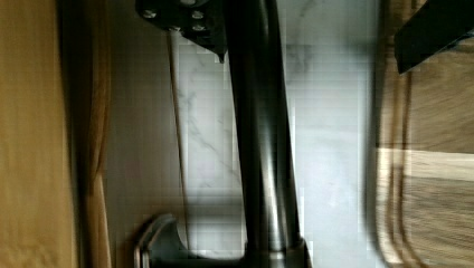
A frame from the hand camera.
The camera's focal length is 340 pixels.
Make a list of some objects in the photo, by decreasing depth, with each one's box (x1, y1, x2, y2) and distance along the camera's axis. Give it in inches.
- wooden cutting board: [376, 0, 474, 267], 7.6 in
- wooden cutting board: [0, 0, 77, 268], 3.6 in

